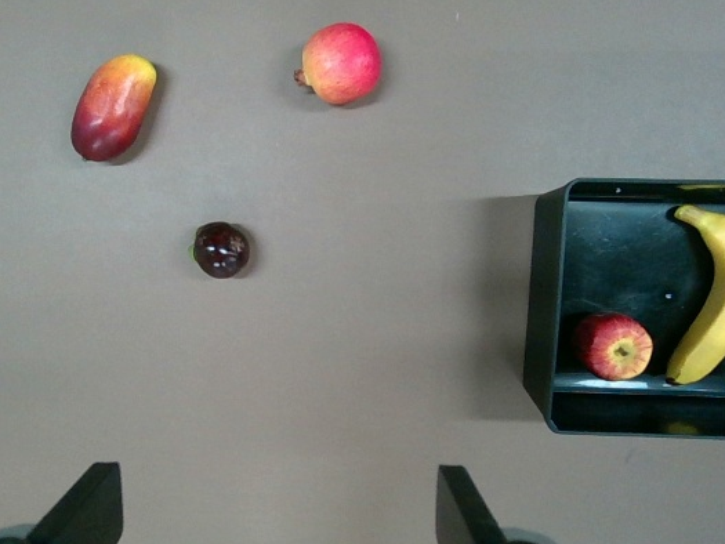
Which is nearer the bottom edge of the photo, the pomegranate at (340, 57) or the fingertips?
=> The fingertips are closer to the bottom edge than the pomegranate at (340, 57).
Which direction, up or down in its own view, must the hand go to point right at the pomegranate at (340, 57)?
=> Looks like up.
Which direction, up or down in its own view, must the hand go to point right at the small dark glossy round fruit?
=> Looks like up.
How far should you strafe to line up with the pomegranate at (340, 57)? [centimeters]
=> Around 3.6 centimeters right.
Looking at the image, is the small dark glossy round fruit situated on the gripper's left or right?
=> Left for the small dark glossy round fruit.
